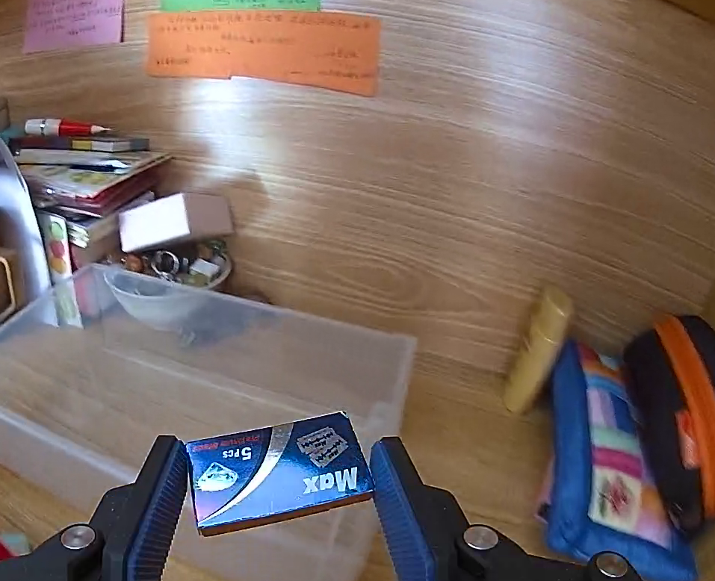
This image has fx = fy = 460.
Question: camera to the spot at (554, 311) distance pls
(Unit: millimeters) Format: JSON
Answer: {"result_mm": 321}

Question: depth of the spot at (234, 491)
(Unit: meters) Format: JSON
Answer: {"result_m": 0.106}

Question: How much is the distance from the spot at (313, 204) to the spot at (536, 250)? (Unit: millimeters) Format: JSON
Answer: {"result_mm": 189}

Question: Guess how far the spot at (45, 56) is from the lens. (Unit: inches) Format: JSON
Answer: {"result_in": 14.6}

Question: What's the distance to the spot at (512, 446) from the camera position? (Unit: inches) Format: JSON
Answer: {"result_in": 13.2}

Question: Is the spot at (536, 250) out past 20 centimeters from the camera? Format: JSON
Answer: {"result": true}

